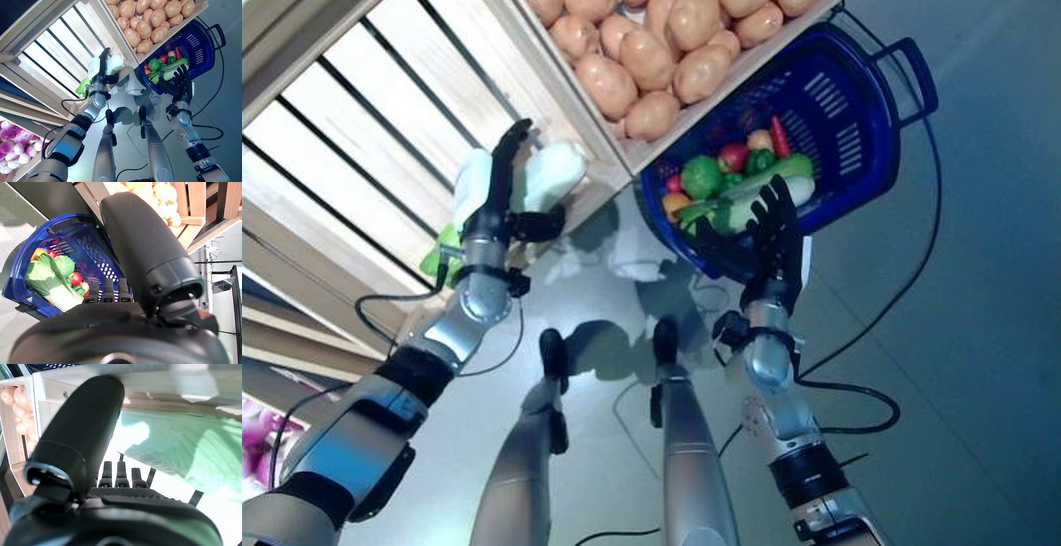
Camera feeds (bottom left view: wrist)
Q: I'd like the distance from the camera to the spot at x=11, y=495. Tell me briefly.
A: 41.8 cm, roughly.
